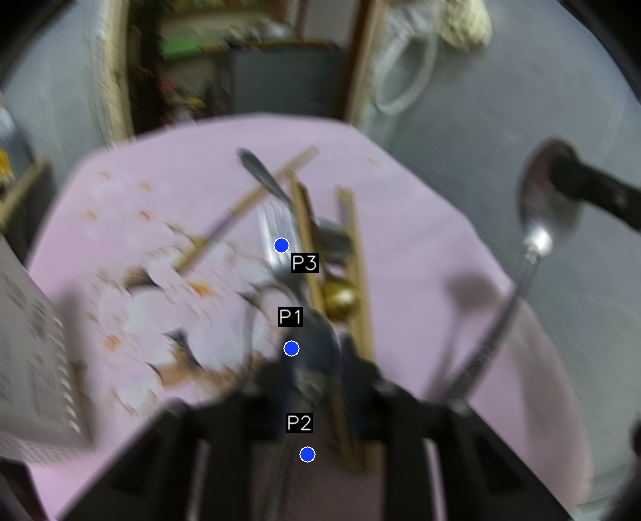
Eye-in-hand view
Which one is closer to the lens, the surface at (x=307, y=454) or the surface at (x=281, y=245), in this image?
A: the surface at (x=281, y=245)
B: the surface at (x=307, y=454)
B
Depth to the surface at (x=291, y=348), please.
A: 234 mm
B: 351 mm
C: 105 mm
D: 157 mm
C
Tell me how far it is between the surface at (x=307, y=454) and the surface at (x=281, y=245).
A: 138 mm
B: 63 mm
A
